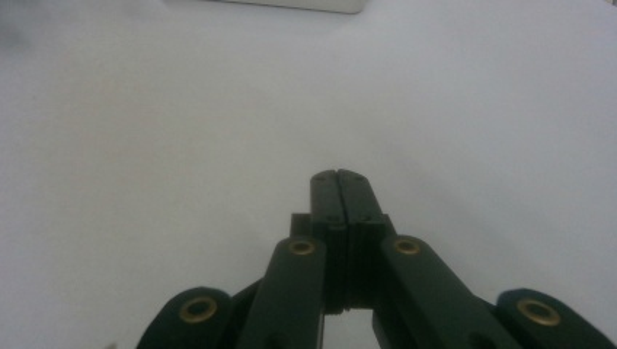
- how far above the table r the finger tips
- 6.7 cm
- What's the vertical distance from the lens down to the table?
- 16.9 cm
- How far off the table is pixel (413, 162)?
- 0.0 cm
